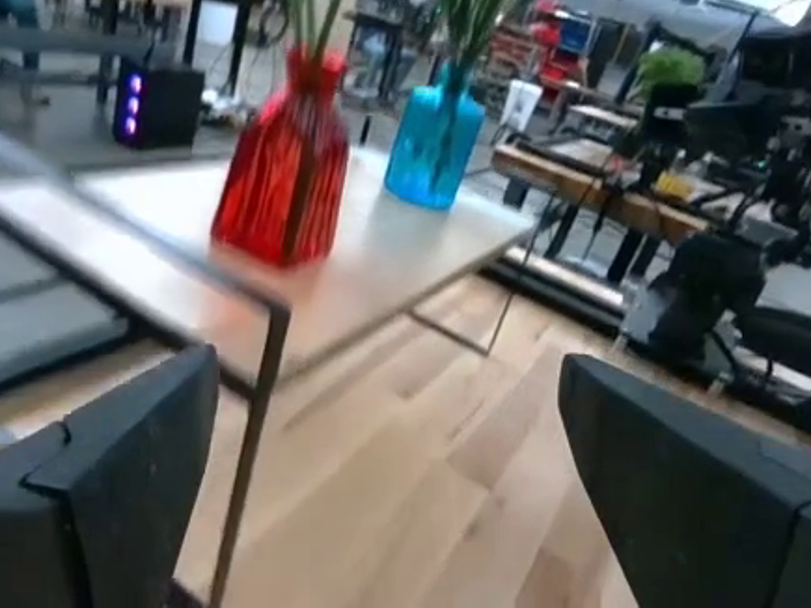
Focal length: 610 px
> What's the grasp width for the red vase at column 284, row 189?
About 0.06 meters
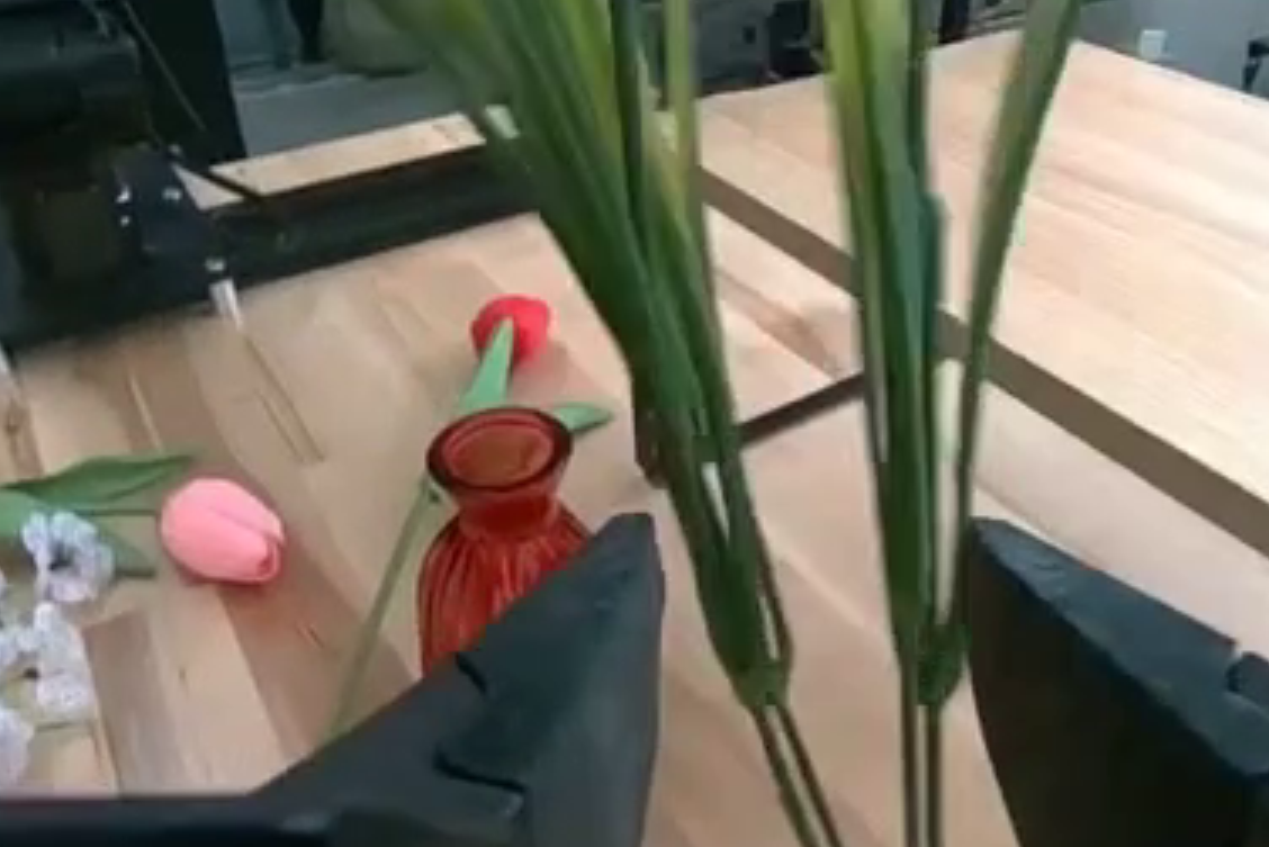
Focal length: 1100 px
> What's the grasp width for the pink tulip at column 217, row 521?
About 0.04 meters
